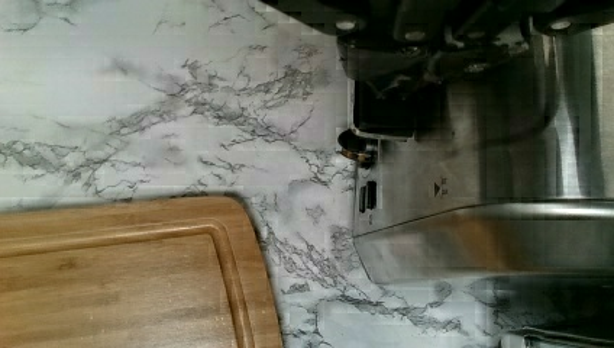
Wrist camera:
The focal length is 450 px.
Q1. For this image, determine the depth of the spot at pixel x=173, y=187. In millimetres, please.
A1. 294mm

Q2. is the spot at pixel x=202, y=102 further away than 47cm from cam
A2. nope

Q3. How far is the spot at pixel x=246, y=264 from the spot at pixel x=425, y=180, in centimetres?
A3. 13.7cm

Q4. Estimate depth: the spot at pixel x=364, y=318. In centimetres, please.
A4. 29.5cm

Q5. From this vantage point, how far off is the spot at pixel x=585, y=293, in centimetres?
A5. 32.2cm

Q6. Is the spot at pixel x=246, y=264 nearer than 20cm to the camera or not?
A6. nope

